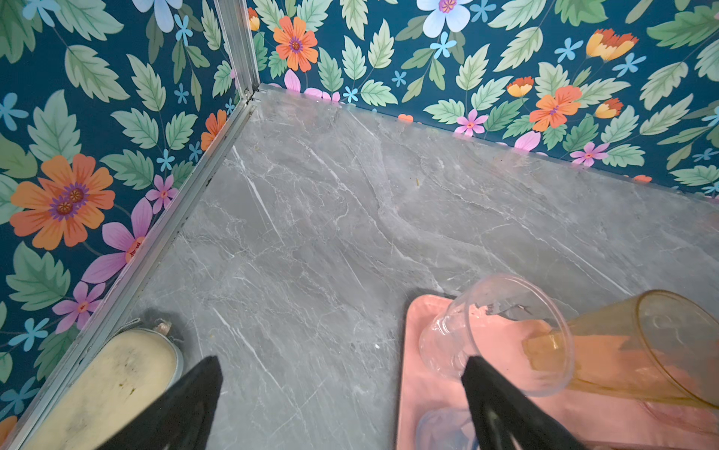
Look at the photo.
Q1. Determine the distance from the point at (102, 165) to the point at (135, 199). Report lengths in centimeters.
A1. 6.0 centimeters

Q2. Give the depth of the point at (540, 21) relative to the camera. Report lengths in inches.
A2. 14.9 inches

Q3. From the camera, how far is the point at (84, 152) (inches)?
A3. 11.2 inches

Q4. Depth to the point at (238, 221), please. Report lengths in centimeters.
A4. 36.9 centimeters

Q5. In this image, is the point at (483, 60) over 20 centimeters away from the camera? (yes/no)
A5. yes

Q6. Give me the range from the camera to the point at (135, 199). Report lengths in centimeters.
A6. 35.5 centimeters

